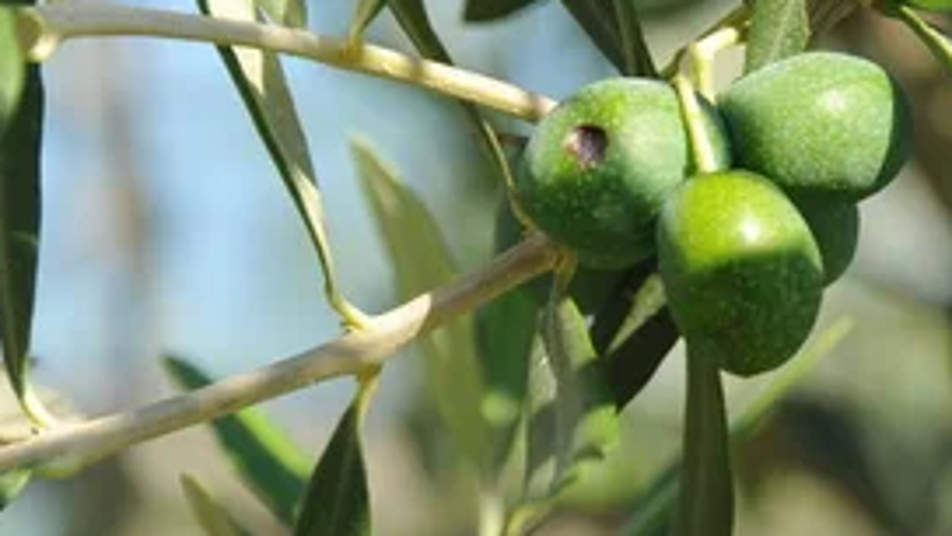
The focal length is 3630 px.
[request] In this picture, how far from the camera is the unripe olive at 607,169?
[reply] Estimated at 31.1cm.
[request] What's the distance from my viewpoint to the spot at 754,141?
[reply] The spot at 754,141 sits about 31.4cm away.
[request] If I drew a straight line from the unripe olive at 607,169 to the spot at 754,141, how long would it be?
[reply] Somewhere around 1.3cm.
